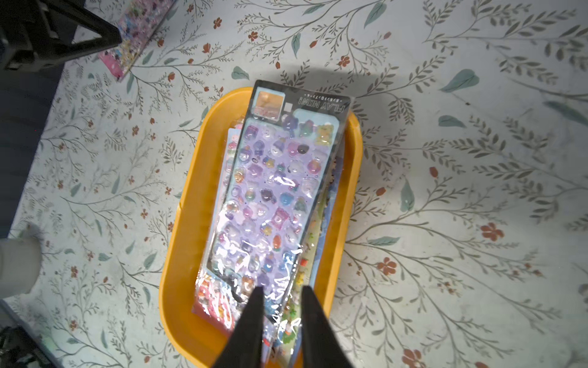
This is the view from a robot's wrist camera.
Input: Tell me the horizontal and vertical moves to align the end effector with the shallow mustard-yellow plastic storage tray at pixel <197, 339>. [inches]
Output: 3.5 in left, 5.3 in down
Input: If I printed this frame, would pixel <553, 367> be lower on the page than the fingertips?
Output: yes
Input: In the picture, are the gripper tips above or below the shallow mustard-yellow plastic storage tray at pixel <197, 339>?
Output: above
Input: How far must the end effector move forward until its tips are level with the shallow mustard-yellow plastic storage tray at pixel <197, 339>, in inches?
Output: approx. 2.1 in
